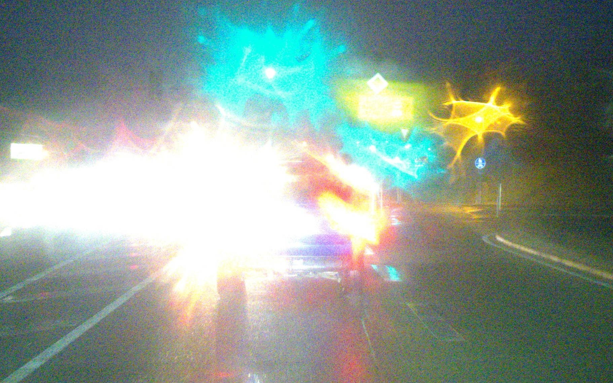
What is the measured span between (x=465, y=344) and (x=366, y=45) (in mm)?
33957

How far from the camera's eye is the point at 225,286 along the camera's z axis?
12.9 m

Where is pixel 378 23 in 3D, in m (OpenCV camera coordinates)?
(2.72, -6.30, 43.46)

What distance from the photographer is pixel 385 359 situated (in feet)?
31.1

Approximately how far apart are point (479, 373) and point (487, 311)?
4246mm

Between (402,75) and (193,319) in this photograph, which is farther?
(402,75)

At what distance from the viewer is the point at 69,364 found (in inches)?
354

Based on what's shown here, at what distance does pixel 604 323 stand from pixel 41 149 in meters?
57.7

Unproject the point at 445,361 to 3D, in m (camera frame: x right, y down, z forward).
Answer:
(1.14, 1.38, 9.42)

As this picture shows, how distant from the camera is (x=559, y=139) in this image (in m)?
74.2

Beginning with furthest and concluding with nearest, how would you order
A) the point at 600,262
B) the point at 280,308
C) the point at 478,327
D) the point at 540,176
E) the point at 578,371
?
the point at 540,176 → the point at 600,262 → the point at 280,308 → the point at 478,327 → the point at 578,371

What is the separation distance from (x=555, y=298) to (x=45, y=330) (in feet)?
22.2

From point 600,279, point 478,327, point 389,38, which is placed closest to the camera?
point 478,327

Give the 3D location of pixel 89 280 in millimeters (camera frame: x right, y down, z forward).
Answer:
(-2950, 1207, 15611)

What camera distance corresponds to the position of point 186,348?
33.2 feet

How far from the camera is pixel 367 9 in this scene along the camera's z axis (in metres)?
43.5

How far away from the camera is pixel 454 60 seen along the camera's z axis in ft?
143

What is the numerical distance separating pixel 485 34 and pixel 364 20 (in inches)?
180

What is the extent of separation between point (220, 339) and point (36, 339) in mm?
1686

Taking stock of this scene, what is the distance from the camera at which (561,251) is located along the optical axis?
21934mm

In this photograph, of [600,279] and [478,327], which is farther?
[600,279]

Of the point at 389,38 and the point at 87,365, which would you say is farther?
the point at 389,38

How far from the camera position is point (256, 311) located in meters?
12.9
